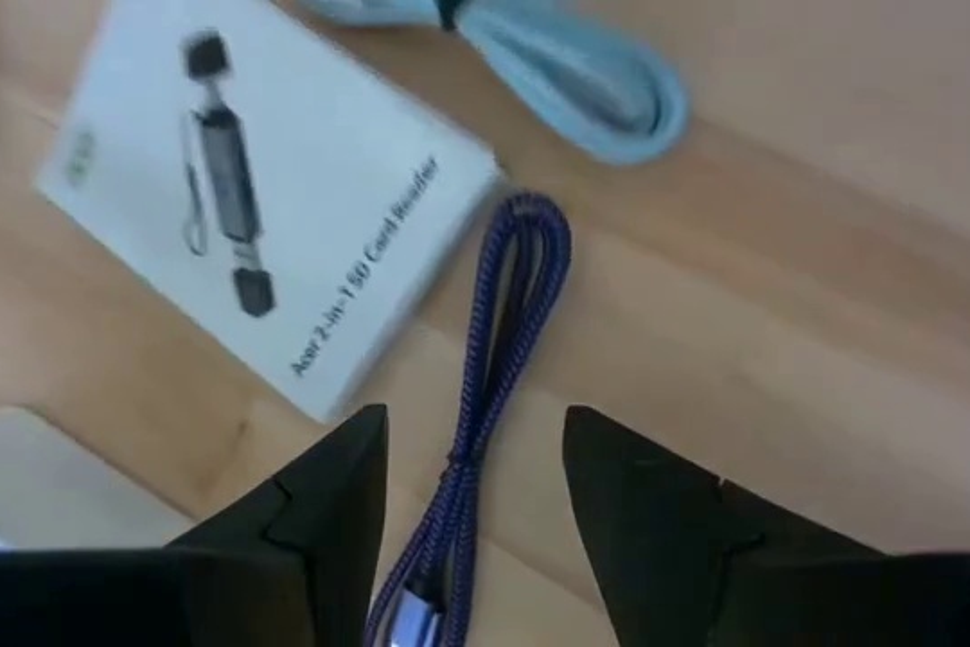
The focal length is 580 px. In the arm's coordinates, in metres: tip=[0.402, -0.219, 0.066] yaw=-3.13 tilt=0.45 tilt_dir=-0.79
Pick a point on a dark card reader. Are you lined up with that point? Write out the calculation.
Dark card reader: at (207, 60)
Going straight down, the gripper lands at: (523, 395)
Offset right in the image ≈ -0.080 m
Offset up in the image ≈ 0.090 m
Image right, in the arm's axes = (cos(yaw), sin(yaw)) = (cos(-3.13), sin(-3.13)) = (-1.000, -0.012)
Image up, in the arm's axes = (-sin(yaw), cos(yaw)) = (0.012, -1.000)
Move = offset right × image right + offset up × image up = -0.080 × (-1.000, -0.012) + 0.090 × (0.012, -1.000) = (0.081, -0.089) m
Target = tip + move = (0.402, -0.219) + (0.081, -0.089) = (0.483, -0.308) m
Distance to move = √(0.081² + (-0.089)²) = 0.120 m
Lined up (within 0.02 m)? 0.120 ≥ 0.02, so no
